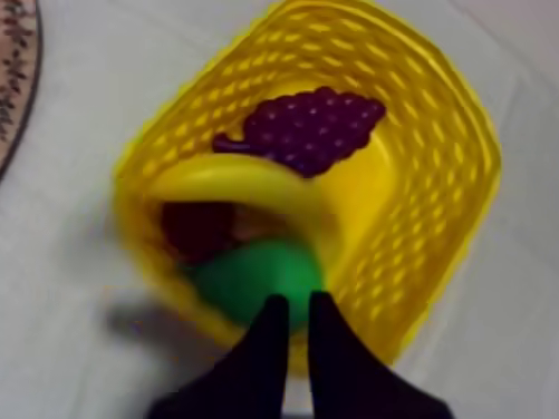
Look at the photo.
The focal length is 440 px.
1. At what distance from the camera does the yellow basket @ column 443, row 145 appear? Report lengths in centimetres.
28.9 centimetres
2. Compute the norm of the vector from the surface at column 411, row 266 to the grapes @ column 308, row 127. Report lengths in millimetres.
116 millimetres
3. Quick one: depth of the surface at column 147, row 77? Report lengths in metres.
0.301 metres
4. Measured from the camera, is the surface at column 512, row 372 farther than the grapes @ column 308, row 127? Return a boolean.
true
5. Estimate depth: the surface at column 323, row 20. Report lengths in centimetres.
25.6 centimetres
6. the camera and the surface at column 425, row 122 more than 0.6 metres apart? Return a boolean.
false
